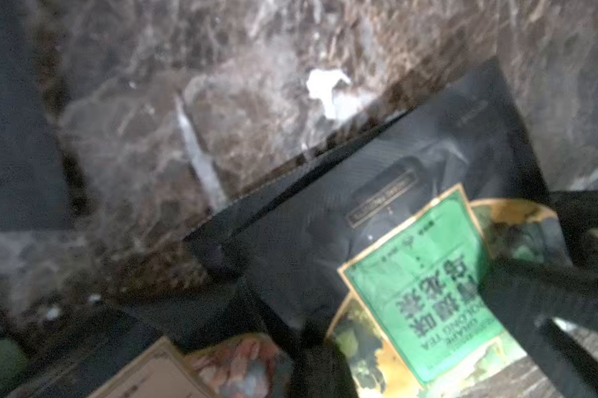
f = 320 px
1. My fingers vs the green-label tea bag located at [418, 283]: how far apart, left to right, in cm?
Close to 2.4 cm right.
